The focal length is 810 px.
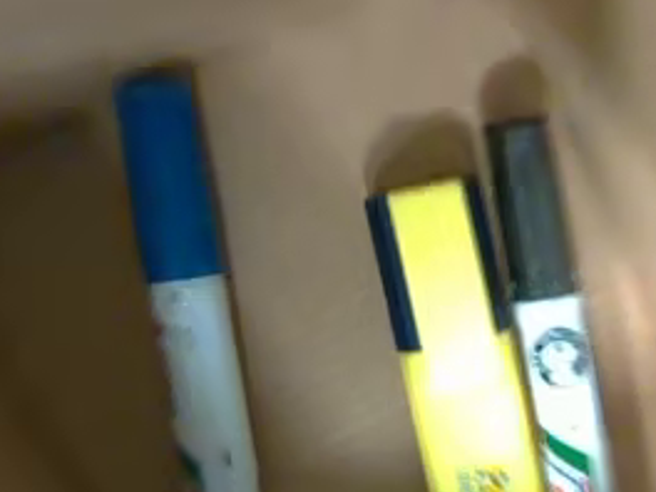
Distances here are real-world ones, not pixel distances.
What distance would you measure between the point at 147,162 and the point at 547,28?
0.276 feet

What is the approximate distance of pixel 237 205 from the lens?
18.3 cm

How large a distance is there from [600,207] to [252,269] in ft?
0.26

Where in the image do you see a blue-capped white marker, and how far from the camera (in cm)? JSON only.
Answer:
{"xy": [192, 341], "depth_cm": 17.2}

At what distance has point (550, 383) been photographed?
17.0cm

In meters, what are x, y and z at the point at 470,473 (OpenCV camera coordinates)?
(0.031, 0.050, 0.171)

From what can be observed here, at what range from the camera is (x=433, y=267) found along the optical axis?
0.551 ft

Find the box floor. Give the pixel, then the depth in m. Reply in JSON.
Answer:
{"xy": [83, 341], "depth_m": 0.185}

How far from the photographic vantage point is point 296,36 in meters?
0.18

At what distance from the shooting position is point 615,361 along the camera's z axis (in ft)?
0.60

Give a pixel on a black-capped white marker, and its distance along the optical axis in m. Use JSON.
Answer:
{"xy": [562, 465], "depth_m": 0.171}

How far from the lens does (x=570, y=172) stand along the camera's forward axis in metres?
0.18

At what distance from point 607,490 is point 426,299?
6.2cm

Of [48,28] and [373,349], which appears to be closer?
[48,28]

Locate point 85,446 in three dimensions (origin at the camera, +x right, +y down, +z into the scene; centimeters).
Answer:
(-5.1, 4.4, 18.6)

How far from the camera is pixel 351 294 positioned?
18.3cm

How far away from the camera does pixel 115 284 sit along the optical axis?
0.605 feet

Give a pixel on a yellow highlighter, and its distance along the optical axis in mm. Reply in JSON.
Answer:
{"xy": [458, 441], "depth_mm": 171}

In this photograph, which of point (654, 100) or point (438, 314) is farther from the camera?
point (438, 314)

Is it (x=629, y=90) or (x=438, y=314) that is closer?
(x=629, y=90)
